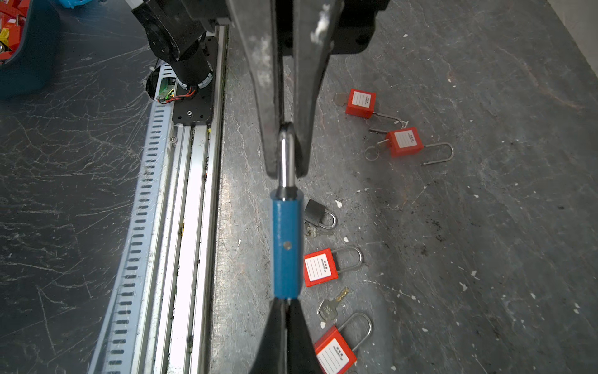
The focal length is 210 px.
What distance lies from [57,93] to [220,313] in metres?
0.513

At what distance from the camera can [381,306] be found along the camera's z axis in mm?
288

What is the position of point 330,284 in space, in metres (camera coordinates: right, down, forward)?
(0.063, 0.129, 0.298)

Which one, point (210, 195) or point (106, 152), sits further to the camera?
point (106, 152)

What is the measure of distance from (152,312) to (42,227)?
22.9 cm

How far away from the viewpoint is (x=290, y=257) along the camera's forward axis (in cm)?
7.8

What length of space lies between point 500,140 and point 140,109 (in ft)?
2.121

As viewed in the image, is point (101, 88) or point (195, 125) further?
point (101, 88)

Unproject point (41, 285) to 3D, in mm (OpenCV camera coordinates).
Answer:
(-357, 135, 307)

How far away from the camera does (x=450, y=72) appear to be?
1.339 feet

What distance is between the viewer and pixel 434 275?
298 millimetres

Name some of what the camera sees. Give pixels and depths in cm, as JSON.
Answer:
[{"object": "table", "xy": [485, 227], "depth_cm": 31.6}, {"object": "blue padlock", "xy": [285, 246], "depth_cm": 7.8}]

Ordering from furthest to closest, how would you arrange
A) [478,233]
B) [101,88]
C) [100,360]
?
1. [101,88]
2. [478,233]
3. [100,360]

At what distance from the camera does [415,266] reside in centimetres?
30.2

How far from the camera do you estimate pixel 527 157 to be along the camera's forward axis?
0.349 meters

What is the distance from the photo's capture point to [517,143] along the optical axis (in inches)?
14.05

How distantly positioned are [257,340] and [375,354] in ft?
0.506

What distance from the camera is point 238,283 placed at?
0.303 meters
